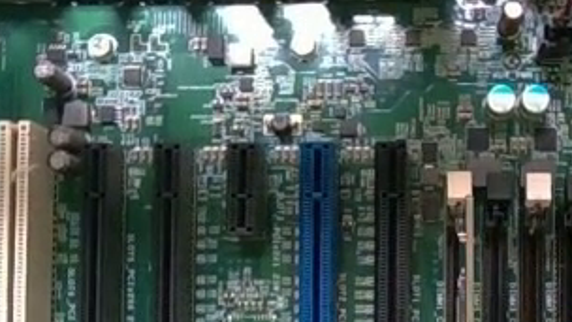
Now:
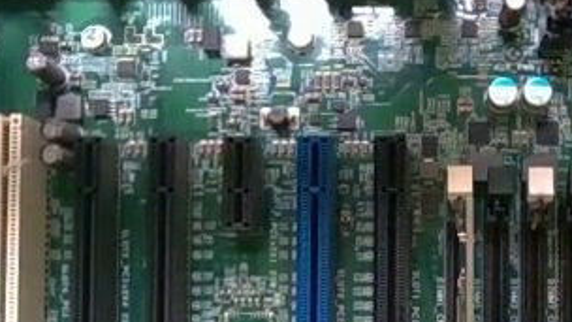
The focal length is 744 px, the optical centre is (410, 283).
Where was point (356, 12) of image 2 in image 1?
[357, 21]
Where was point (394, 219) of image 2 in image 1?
[394, 224]
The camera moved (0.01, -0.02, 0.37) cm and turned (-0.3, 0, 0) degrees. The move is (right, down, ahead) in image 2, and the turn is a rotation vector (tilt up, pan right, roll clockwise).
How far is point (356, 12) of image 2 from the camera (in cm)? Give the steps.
Match in image 1: (357, 21)
Lens distortion: small
Corrected for the turn = (357, 21) rotated by (0.3, 0, 0) degrees = (357, 17)
Shift in y = 17 − 12 = 5 px, too small to triangulate
Depth by eye ≈ 20.8 cm
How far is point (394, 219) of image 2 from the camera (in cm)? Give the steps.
Match in image 1: (394, 224)
Lens distortion: small
Corrected for the turn = (394, 224) rotated by (0.3, 0, 0) degrees = (394, 220)
Shift in y = 220 − 219 = 1 px, too small to triangulate
Depth by eye ≈ 20.2 cm
